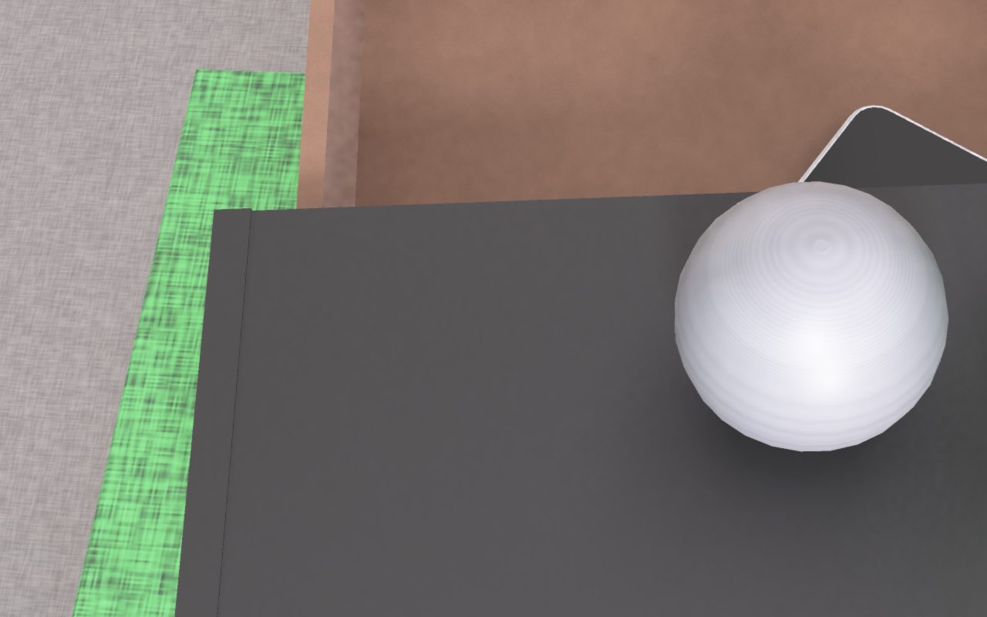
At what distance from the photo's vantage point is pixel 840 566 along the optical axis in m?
0.44

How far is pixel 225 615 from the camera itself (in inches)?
17.41

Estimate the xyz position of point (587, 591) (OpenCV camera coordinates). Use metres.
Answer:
(0.024, 0.071, 0.438)

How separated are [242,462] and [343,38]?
18.4 centimetres

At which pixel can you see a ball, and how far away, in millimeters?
(810,316), 402 millimeters

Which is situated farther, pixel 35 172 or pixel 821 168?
pixel 35 172

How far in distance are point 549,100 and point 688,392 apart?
0.19 m

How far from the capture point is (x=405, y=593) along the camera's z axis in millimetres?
442

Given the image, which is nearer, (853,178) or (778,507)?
(778,507)

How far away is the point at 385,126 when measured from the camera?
2.038 ft

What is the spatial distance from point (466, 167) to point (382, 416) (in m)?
0.16

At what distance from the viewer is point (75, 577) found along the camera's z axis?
1856mm

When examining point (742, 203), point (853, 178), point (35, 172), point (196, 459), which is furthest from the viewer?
point (35, 172)

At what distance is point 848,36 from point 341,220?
22.5cm

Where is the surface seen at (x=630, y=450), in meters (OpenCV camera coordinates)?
(0.036, 0.037, 0.457)

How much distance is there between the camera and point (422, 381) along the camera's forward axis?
471mm

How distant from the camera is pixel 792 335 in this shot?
40.3 centimetres

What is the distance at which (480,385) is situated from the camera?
1.541 ft
